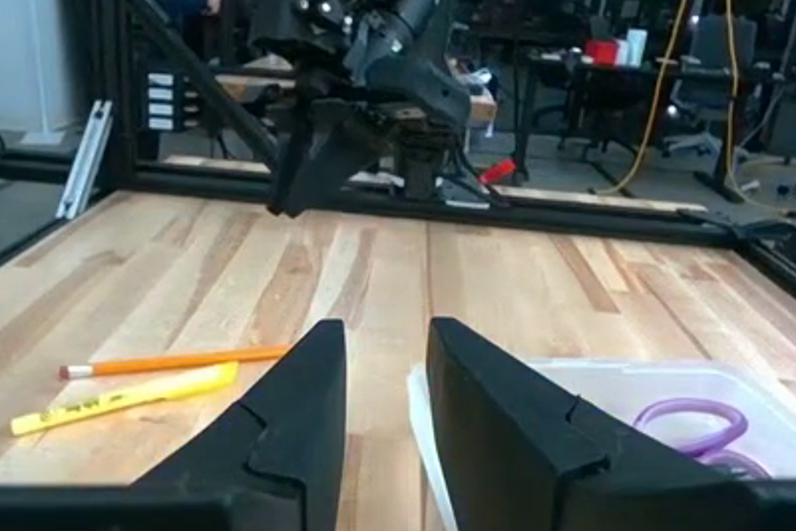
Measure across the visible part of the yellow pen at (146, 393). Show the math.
Actual size ≈ 13.3 cm
Opposite edges: (11, 425), (236, 372)
Size in pixels = √((236 − 11)² + (425 − 372)²) = 231 px
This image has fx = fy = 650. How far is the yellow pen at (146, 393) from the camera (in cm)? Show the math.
Depth = focal length × actual size ÷ size in pixels = 650 × 13.3 ÷ 231 = 37.4 cm
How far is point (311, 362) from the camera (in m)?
0.086
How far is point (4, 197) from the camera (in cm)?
80.3
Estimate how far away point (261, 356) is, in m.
0.450
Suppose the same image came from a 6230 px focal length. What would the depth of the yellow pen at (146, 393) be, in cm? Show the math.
Depth = focal length × actual size ÷ size in pixels = 6230 × 13.3 ÷ 231 = 358.7 cm
